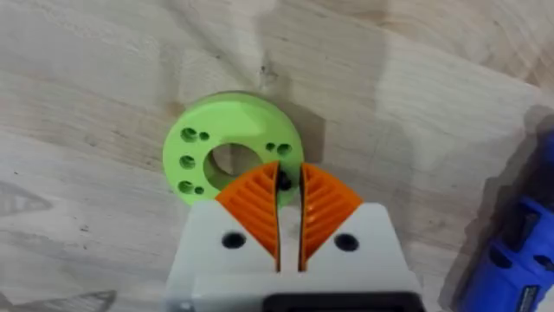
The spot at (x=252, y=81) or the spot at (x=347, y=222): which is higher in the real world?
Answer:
The spot at (x=347, y=222) is higher.
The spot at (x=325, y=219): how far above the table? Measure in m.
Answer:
It's 0.113 meters up.
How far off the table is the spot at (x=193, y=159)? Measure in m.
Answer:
Its height is 0.016 meters.
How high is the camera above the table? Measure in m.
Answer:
The camera is at 0.191 meters.
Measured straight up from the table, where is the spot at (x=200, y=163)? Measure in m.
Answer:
Its height is 0.023 meters.
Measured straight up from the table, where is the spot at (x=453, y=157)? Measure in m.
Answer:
Its height is 0.000 meters.
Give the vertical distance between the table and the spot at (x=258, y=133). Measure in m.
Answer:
It's 0.021 meters up.
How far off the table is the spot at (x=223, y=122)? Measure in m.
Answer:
It's 0.022 meters up.
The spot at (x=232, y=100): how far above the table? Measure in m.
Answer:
It's 0.018 meters up.
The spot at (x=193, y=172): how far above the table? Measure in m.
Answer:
It's 0.023 meters up.
